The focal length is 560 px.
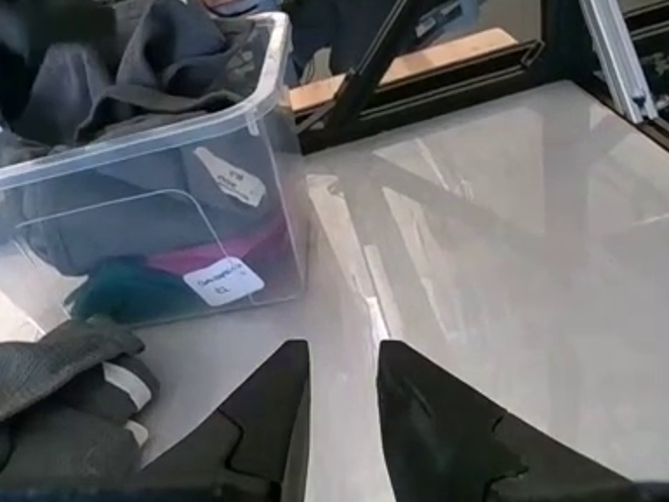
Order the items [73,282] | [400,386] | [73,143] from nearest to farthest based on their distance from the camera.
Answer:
[400,386], [73,143], [73,282]

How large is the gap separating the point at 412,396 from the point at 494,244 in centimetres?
32.8

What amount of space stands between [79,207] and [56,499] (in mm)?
332

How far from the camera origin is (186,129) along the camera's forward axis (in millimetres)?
283

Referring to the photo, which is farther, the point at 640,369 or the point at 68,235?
the point at 68,235

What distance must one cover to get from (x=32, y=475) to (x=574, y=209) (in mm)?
376

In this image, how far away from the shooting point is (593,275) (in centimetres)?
35.0

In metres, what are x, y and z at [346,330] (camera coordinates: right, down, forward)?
(0.007, 0.051, 0.359)

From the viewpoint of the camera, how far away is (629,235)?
14.56 inches

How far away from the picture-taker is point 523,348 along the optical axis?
0.319m

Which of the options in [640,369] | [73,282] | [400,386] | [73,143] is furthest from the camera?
[73,282]

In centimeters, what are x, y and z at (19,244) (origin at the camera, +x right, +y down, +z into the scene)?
(-20.3, -0.5, 35.0)

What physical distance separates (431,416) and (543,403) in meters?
0.241

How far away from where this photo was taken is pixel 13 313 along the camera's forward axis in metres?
0.463

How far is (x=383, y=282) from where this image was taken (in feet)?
1.272

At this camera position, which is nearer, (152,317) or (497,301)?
(497,301)

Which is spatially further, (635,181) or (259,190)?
(635,181)

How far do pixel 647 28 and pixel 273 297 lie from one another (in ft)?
1.482

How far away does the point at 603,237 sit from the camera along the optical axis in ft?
1.226

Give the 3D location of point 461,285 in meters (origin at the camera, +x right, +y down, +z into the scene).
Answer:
(0.081, 0.023, 0.368)

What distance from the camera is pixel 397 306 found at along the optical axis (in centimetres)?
36.6

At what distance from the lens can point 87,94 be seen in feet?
1.062

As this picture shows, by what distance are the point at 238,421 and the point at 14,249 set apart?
34.6 centimetres
